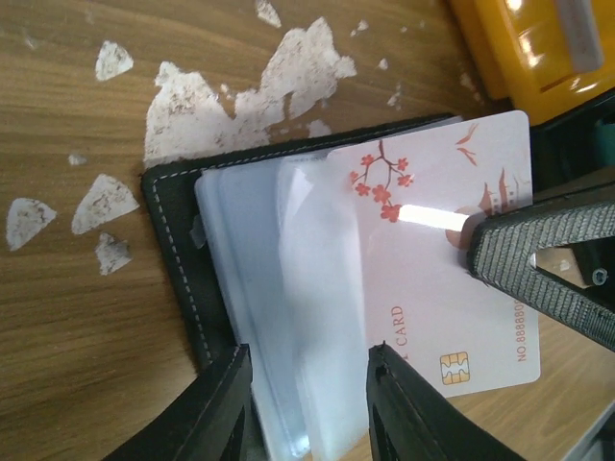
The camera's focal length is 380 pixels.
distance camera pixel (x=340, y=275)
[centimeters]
Its depth is about 11.0 cm.
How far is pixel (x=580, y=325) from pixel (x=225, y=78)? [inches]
About 5.0 in apart.
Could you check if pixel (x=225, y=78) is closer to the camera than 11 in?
yes
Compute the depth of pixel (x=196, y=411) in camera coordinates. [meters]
Somewhere near 0.062 m.
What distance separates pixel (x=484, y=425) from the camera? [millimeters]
Estimated at 210 mm.
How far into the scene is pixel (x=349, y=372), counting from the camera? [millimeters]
Maybe 116 mm.
